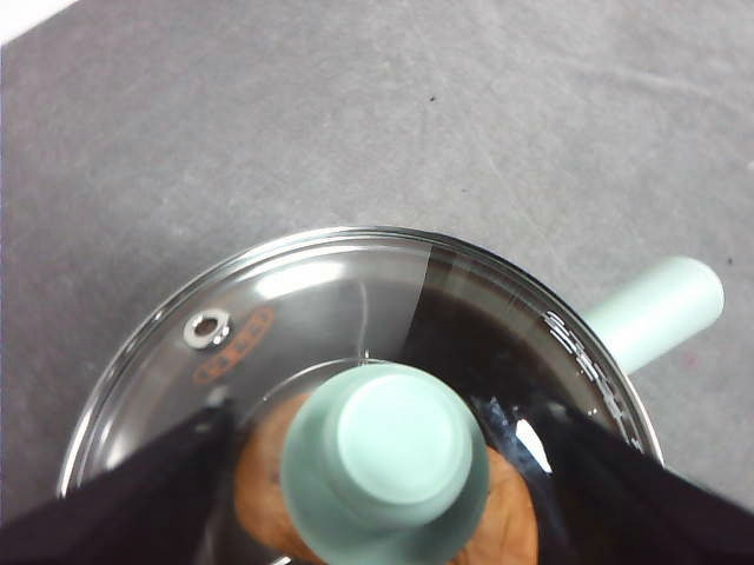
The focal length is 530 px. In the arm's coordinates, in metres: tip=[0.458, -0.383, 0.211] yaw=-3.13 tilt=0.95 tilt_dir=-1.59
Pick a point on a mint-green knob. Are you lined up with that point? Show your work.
Mint-green knob: pixel (396, 443)
Spot straight below the gripper: (390, 411)
Error right in the image ≈ 0.001 m
Error up in the image ≈ -0.012 m
Image right, in the arm's axes = (cos(yaw), sin(yaw)) = (cos(-3.13), sin(-3.13)) = (-1.000, -0.012)
Image up, in the arm's axes = (-sin(yaw), cos(yaw)) = (0.012, -1.000)
Move = error right × image right + error up × image up = 0.001 × (-1.000, -0.012) + (-0.012) × (0.012, -1.000) = (-0.001, 0.012) m
New position = tip + move = (0.458, -0.383) + (-0.001, 0.012) = (0.457, -0.371) m
Length of the move = √((-0.001)² + 0.012²) = 0.012 m
Lined up (within 0.02 m)? 0.012 < 0.02, so yes
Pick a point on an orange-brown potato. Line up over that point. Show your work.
Orange-brown potato: pixel (506, 518)
Spot straight below the gripper: (390, 411)
Error right in the image ≈ 0.034 m
Error up in the image ≈ -0.016 m
Image right, in the arm's axes = (cos(yaw), sin(yaw)) = (cos(-3.13), sin(-3.13)) = (-1.000, -0.012)
Image up, in the arm's axes = (-sin(yaw), cos(yaw)) = (0.012, -1.000)
Move = error right × image right + error up × image up = 0.034 × (-1.000, -0.012) + (-0.016) × (0.012, -1.000) = (-0.034, 0.016) m
New position = tip + move = (0.458, -0.383) + (-0.034, 0.016) = (0.424, -0.367) m
Length of the move = √((-0.034)² + 0.016²) = 0.038 m
Lined up to begin with (within 0.02 m)? 0.038 ≥ 0.02, so no
